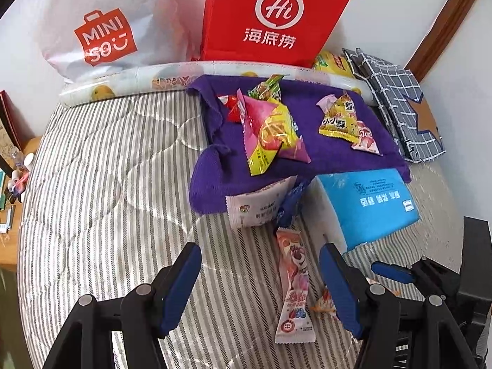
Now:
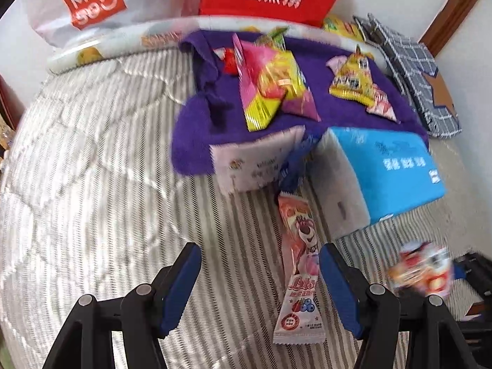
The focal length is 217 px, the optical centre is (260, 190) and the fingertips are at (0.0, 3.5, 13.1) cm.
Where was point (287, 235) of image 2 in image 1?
[283, 260]
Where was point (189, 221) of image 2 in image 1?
[206, 251]
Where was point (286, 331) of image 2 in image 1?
[285, 333]
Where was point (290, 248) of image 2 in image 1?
[286, 270]
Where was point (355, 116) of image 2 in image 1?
[341, 153]
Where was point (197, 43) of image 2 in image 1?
[203, 89]
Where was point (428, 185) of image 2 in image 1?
[401, 213]
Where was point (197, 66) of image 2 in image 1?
[204, 112]
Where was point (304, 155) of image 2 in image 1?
[296, 199]
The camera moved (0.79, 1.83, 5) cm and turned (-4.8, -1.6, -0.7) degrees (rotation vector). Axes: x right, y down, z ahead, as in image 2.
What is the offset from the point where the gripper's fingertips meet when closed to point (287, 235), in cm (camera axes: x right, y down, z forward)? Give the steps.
Same point in image 1: (283, 260)
Lens distortion: small
Without the rotation = (283, 260) rotated by (4.8, 1.6, 0.7) degrees = (288, 241)
Shift in y = 241 − 235 = 6 px, too small to triangulate
Depth ≈ 16.9 cm
Right of the camera = (x − centre x) × depth ÷ focal length = (287 − 260) × 16.9 ÷ 217 = 2.1 cm
Down from the camera = (y − centre y) × depth ÷ focal length = (235 − 190) × 16.9 ÷ 217 = 3.5 cm
From the fingertips = (right, down, depth) − fingertips = (2.1, 3.5, 16.9) − (0.0, 3.5, 13.1) = (2.1, 0.0, 3.8) cm
Between the fingers? no
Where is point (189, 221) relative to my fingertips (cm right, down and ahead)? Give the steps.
Same point in image 1: (206, 251)
Lens distortion: small
Without the rotation = (206, 251) rotated by (4.8, 1.6, 0.7) degrees = (213, 231)
Shift in x = 213 − 189 = 24 px
Pixels from centre = 213 − 260 = -47 px
Depth = (focal length × move right − pixels from centre × move ahead) ÷ shift = (217 × 0.79 − (-47) × 5) ÷ 24 = (171.43 − (-235)) ÷ 24 = 406.43 ÷ 24 = 16.9 cm
Right of the camera ≈ -5.8 cm
Down from the camera ≈ 2.5 cm
From the fingertips = (right, down, depth) − fingertips = (-5.8, 2.5, 16.9) − (0.0, 3.5, 13.1) = (-5.8, -1.0, 3.8) cm
Between the fingers? no
